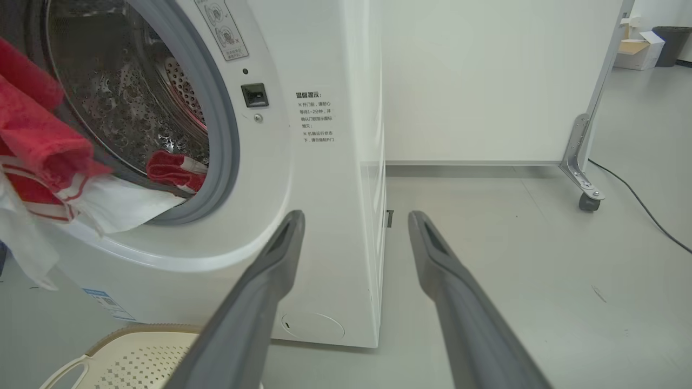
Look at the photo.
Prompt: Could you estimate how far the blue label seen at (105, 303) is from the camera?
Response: 49.0 centimetres.

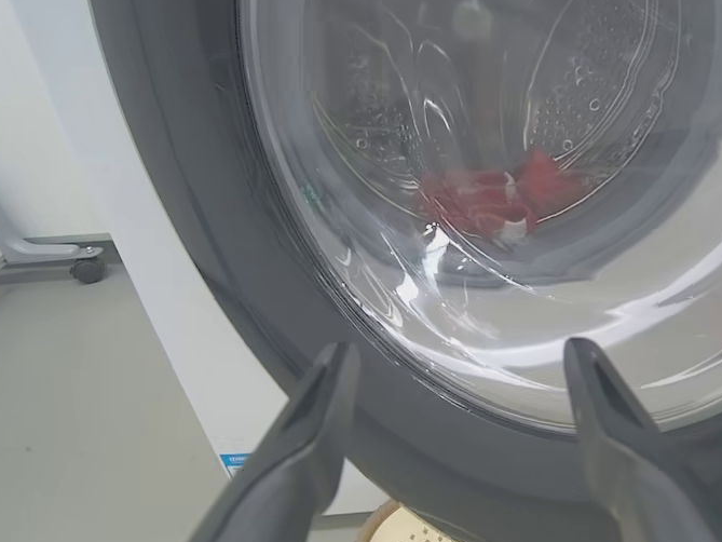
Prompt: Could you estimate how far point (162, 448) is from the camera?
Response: 68.8 centimetres.

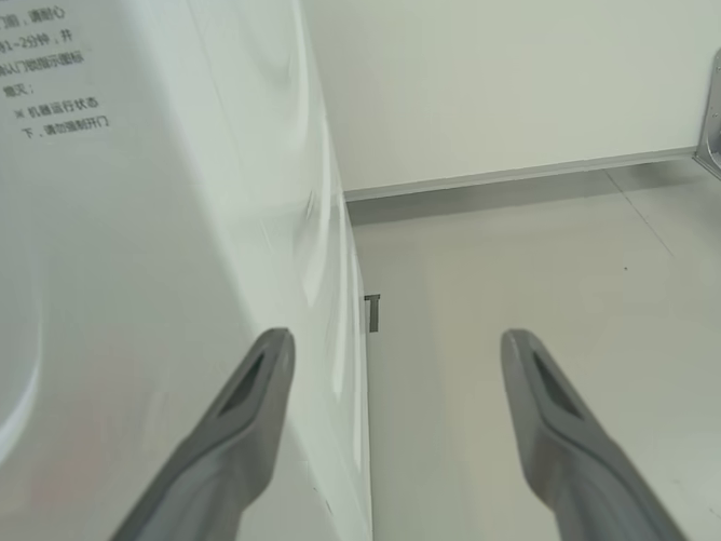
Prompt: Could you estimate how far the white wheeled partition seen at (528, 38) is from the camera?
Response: 69.1 centimetres.

